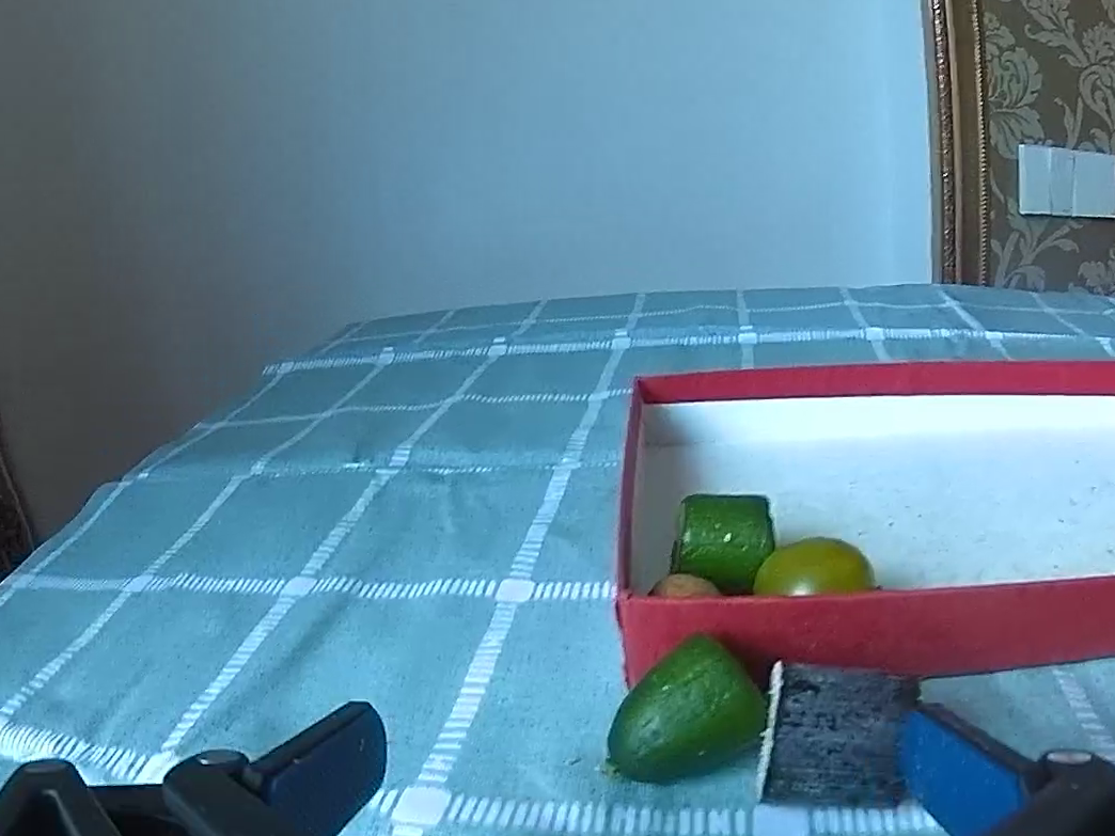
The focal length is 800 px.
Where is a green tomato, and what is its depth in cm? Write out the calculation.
Pixel: (810, 565)
Edge pixels: (759, 568), (868, 563)
Apparent span = √((868 - 759)² + (568 - 563)²) = 109 px
True span ≈ 3.1 cm
Depth = focal length · true span / apparent span = 800 · 3.1 / 109 = 22.8 cm
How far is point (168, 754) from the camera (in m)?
0.20
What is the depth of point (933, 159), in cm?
81.4
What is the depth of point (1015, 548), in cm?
27.2
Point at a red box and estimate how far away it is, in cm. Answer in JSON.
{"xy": [1023, 492], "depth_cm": 30.9}
